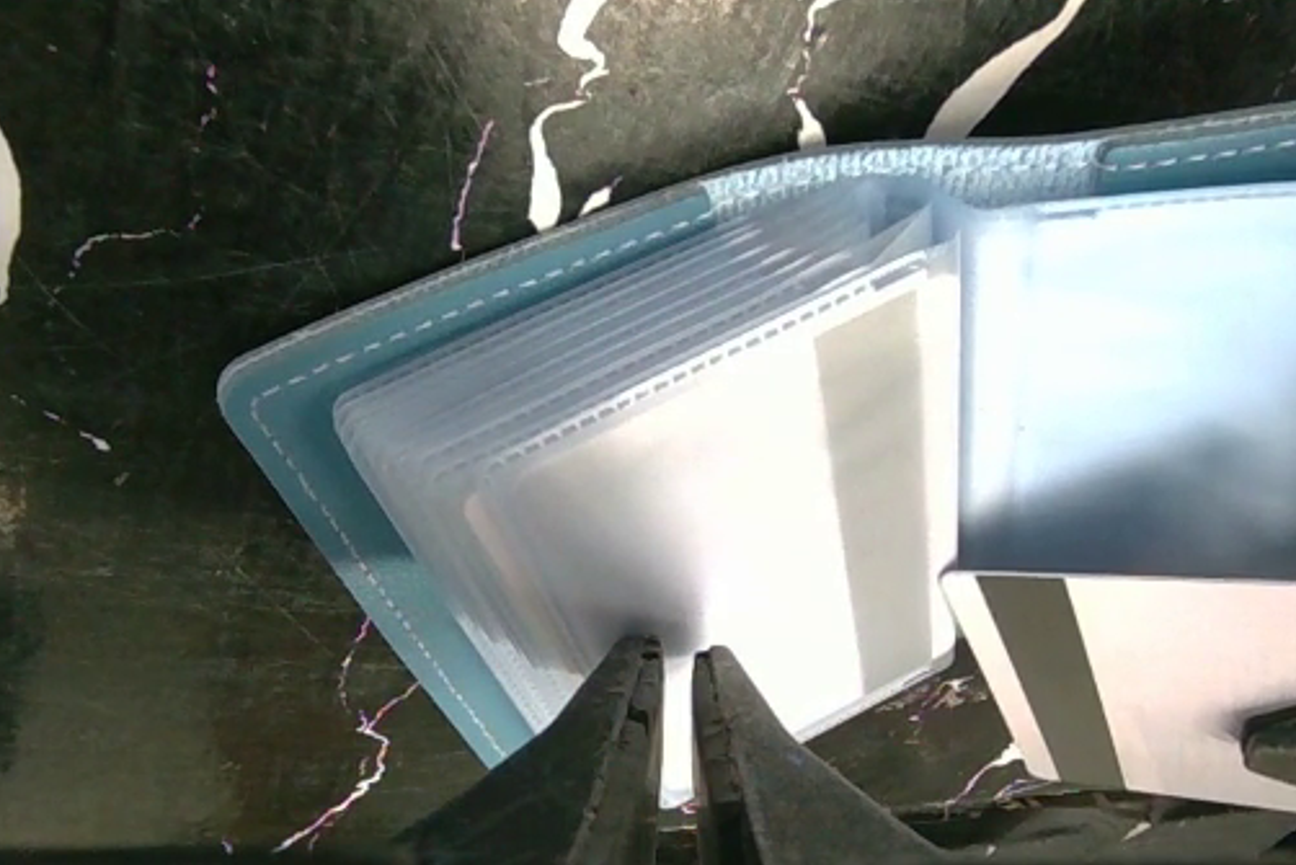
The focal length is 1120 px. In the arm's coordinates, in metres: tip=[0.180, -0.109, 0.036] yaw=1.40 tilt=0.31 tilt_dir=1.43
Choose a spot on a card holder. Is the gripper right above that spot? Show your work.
Card holder: at (1163, 339)
Going straight down, the gripper lands at: (664, 647)
Error right in the image ~ 0.064 m
Error up in the image ~ 0.037 m
Image right, in the arm's axes = (cos(yaw), sin(yaw)) = (cos(1.40), sin(1.40)) = (0.170, 0.985)
Image up, in the arm's axes = (-sin(yaw), cos(yaw)) = (-0.985, 0.170)
Move = error right * image right + error up * image up = 0.064 * (0.170, 0.985) + 0.037 * (-0.985, 0.170) = (-0.026, 0.069) m
Target = tip + move = (0.180, -0.109) + (-0.026, 0.069) = (0.154, -0.040) m
Distance to move = sqrt((-0.026)**2 + 0.069**2) = 0.074 m
Lined up (within 0.02 m)? 0.074 >= 0.02, so no
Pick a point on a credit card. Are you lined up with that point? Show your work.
Credit card: at (1150, 675)
Going straight down, the gripper lands at: (664, 647)
Error right in the image ~ 0.079 m
Error up in the image ~ -0.028 m
Image right, in the arm's axes = (cos(yaw), sin(yaw)) = (cos(1.40), sin(1.40)) = (0.170, 0.985)
Image up, in the arm's axes = (-sin(yaw), cos(yaw)) = (-0.985, 0.170)
Move = error right * image right + error up * image up = 0.079 * (0.170, 0.985) + (-0.028) * (-0.985, 0.170) = (0.041, 0.073) m
Target = tip + move = (0.180, -0.109) + (0.041, 0.073) = (0.221, -0.036) m
Distance to move = sqrt(0.041**2 + 0.073**2) = 0.084 m
Lined up (within 0.02 m)? 0.084 >= 0.02, so no
